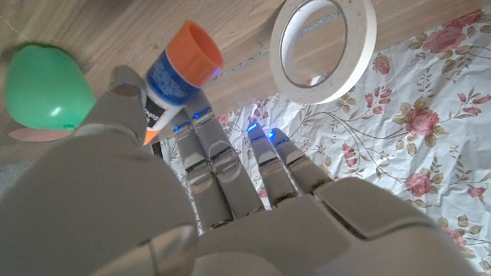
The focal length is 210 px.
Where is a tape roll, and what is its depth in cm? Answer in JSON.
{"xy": [343, 76], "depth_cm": 20.0}
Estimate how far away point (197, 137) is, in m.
0.126
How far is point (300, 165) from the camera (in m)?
0.119
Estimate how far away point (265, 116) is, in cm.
63.5
